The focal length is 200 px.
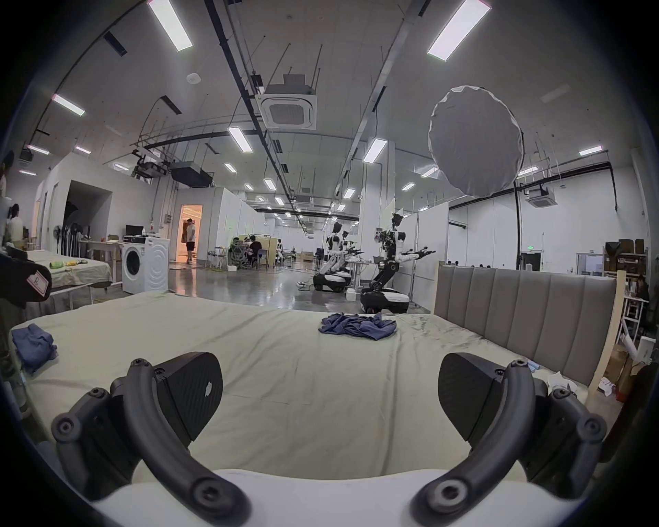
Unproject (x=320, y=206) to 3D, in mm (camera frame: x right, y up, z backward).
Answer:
(-430, 2666, -8816)

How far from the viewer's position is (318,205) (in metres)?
8.829

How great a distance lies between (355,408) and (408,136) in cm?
760.5

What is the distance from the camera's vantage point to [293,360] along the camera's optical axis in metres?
0.555

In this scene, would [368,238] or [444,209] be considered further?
[368,238]

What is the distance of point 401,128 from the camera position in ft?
17.055

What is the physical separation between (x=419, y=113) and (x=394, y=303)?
18.087 ft

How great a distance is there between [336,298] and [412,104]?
560.1cm

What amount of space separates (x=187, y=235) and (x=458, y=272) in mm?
8480

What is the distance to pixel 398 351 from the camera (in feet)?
2.170

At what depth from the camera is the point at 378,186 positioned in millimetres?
6482

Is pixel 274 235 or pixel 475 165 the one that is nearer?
pixel 475 165

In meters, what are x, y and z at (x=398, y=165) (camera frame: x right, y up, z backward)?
(2.825, 4.038, -7.042)

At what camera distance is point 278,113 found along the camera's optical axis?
280.7cm

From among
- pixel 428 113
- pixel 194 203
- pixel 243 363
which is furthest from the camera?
pixel 194 203

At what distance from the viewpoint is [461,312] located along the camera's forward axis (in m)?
0.933

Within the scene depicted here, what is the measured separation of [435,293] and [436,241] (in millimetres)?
1960

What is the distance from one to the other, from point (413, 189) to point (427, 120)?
4.143m

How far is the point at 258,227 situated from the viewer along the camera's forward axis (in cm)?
806.5

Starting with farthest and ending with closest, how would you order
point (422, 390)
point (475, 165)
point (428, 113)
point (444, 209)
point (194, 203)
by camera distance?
point (194, 203) → point (428, 113) → point (444, 209) → point (475, 165) → point (422, 390)

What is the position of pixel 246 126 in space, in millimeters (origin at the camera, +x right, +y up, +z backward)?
(-2743, 4539, -5041)

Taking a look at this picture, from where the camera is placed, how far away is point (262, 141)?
4361 millimetres

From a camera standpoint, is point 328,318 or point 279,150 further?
point 279,150
